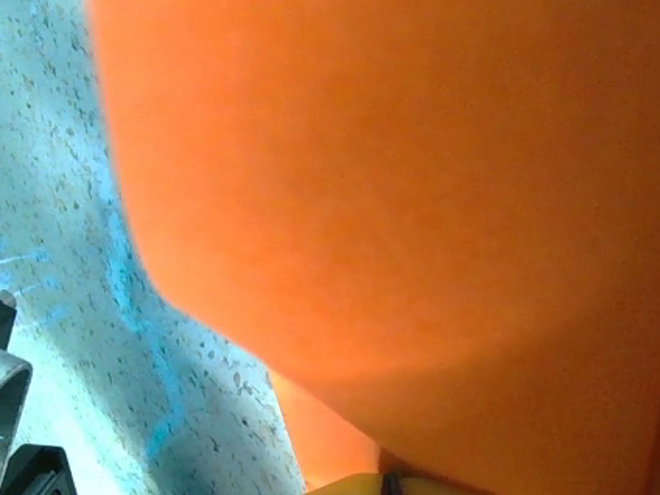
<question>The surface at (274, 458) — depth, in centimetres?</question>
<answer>12.0 cm</answer>
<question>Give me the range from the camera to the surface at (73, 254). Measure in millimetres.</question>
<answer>176 mm</answer>
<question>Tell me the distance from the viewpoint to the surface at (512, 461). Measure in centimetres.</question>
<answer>7.4 cm</answer>
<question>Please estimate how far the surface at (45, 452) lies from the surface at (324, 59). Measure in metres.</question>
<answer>0.129 m</answer>
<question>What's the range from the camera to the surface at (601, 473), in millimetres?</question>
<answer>66 mm</answer>
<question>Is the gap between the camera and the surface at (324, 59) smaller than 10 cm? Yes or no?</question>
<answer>yes</answer>
